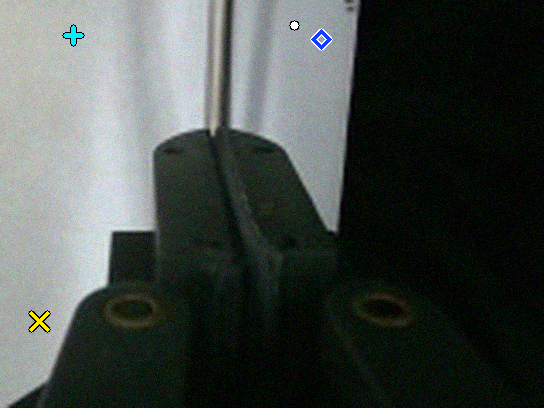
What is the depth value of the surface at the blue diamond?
170 millimetres, roughly.
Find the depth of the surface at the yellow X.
Approximately 165 millimetres.
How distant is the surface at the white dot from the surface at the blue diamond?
It's about 7 millimetres.
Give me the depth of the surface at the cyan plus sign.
Estimated at 163 millimetres.
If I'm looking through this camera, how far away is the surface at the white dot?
Close to 170 millimetres.
